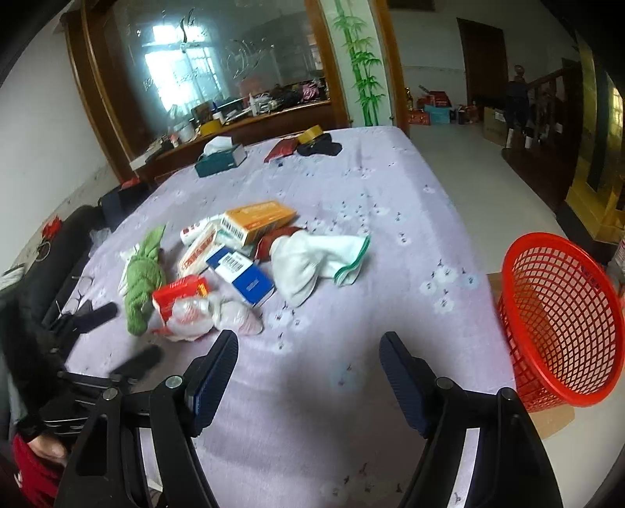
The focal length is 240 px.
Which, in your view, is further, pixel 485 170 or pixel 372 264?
pixel 485 170

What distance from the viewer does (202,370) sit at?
0.08m

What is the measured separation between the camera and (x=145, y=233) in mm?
493

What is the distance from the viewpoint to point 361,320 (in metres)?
0.21

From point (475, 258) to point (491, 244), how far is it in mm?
1320

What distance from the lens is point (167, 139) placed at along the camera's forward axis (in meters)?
0.99

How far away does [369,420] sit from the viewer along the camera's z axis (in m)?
0.15

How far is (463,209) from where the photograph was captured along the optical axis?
141.0 centimetres

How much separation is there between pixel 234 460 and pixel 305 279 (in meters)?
0.17

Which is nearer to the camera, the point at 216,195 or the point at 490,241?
the point at 216,195

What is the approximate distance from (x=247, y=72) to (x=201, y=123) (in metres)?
0.35

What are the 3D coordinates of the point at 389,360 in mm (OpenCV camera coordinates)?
(35, 39, 95)

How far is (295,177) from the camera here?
47.0cm

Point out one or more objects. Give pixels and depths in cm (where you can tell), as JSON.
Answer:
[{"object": "orange box", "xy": [258, 221], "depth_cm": 28.9}, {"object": "red mesh basket", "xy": [563, 321]}, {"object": "mirrored wooden cabinet", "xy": [219, 59]}, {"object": "white cloth", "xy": [309, 266], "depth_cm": 21.8}, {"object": "teal tissue box", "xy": [221, 158], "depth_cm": 61.4}]

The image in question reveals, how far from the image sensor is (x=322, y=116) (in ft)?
2.69

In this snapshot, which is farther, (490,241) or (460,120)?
(460,120)

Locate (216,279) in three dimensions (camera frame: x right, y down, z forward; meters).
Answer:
(-0.121, 0.013, 0.304)

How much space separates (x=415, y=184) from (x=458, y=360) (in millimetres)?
295
